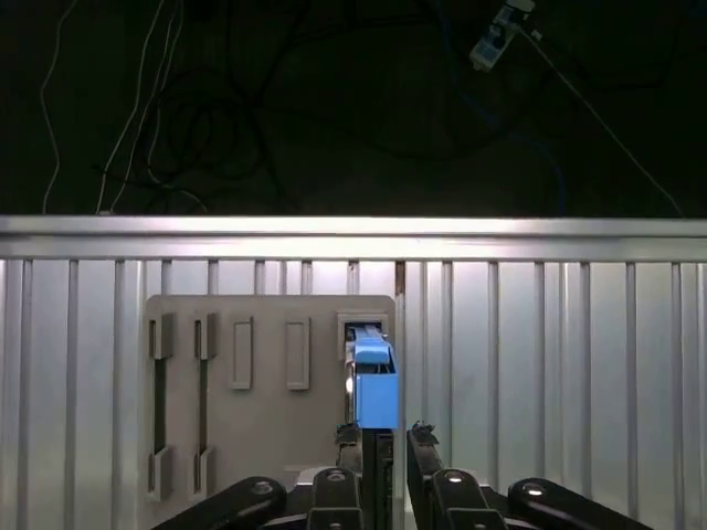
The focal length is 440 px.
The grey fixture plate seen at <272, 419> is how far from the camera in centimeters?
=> 35.7
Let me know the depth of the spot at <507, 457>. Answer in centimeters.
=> 36.6
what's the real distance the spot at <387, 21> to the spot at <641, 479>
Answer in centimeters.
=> 118.5
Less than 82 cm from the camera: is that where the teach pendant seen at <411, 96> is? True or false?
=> can't see any teach pendant
